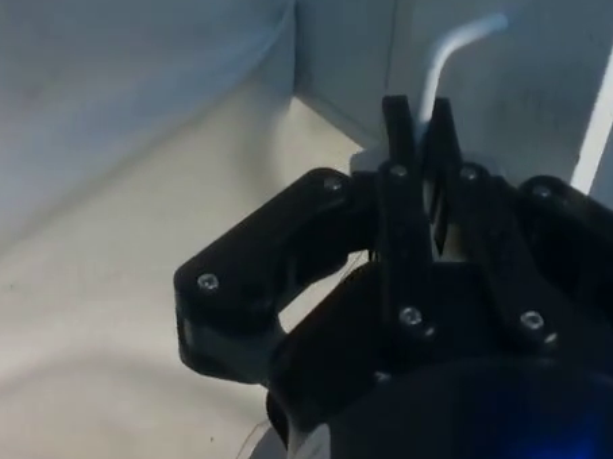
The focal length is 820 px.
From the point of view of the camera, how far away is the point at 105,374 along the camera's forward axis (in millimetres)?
651

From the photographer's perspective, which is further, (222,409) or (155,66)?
(222,409)

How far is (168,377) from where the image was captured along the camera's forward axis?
0.701 meters

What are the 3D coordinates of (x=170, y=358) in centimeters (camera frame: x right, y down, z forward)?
(-11.4, 10.9, 68.9)

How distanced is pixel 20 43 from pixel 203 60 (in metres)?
0.119

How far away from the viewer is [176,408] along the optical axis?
0.734m

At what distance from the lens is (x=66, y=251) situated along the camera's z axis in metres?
0.560

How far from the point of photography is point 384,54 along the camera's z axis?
0.508 meters

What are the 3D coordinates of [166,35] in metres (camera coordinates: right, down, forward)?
(-0.086, -0.120, 0.514)

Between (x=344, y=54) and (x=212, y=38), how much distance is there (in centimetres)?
8.6

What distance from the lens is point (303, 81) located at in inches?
23.27

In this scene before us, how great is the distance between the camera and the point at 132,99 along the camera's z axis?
522mm

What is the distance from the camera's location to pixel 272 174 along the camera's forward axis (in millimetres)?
630

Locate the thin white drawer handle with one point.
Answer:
(467, 37)

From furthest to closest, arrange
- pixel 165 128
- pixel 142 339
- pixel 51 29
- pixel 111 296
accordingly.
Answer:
pixel 142 339 → pixel 111 296 → pixel 165 128 → pixel 51 29

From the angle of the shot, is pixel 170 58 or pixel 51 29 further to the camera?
pixel 170 58

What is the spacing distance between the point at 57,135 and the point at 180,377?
0.281m

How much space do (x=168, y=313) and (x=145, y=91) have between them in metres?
0.203
